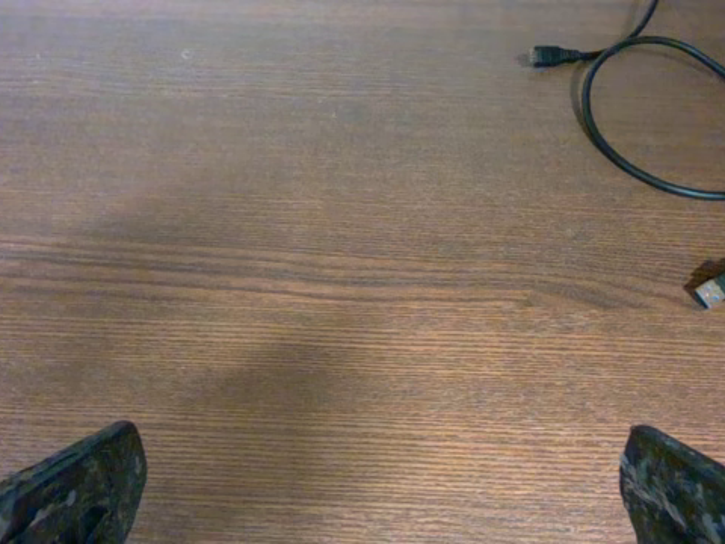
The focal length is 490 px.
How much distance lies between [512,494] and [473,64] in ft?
1.051

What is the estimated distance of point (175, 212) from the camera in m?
0.302

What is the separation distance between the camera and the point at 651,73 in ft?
1.257

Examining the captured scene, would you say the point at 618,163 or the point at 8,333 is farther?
the point at 618,163

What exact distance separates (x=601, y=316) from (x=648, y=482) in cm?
19.2

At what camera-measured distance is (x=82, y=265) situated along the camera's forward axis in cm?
28.1

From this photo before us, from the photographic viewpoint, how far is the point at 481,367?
24.3 centimetres

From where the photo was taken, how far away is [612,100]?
0.363 m

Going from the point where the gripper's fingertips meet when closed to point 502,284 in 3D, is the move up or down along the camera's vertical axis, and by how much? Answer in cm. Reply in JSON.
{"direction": "up", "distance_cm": 2.7}

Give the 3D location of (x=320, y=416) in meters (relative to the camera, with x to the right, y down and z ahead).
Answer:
(-0.019, 0.068, 0.231)

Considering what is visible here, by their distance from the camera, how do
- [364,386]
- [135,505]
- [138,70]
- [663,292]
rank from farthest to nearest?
1. [138,70]
2. [663,292]
3. [364,386]
4. [135,505]

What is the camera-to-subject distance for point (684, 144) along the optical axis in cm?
33.5

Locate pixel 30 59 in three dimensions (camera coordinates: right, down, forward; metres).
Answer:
(-0.259, -0.166, 0.392)

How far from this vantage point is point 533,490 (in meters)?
0.211

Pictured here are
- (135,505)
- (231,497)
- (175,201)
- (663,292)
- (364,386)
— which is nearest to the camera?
(135,505)

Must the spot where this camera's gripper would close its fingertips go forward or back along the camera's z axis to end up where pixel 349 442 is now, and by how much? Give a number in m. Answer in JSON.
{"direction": "forward", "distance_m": 0.129}

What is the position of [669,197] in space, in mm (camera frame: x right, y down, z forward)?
(200, -49, 307)

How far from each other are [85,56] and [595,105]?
400mm

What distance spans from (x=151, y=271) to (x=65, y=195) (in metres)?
0.088

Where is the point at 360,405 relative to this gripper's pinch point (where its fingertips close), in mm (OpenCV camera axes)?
(-5, 29, 139)

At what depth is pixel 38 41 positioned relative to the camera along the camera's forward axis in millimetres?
408

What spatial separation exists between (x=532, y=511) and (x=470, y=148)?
0.741 feet

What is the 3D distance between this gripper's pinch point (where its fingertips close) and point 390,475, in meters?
0.133

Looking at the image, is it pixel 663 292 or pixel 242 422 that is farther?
pixel 663 292

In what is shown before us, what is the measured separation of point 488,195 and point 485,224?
2.4cm

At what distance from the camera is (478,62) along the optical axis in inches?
15.38

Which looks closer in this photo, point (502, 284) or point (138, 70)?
point (502, 284)
